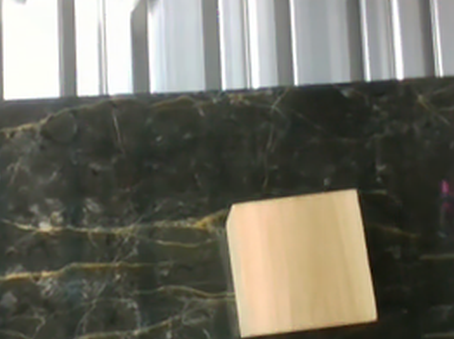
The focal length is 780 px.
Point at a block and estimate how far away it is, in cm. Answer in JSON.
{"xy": [302, 284], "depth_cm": 35.6}
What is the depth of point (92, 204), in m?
0.416
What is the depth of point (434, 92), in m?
0.426
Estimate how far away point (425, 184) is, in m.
0.419
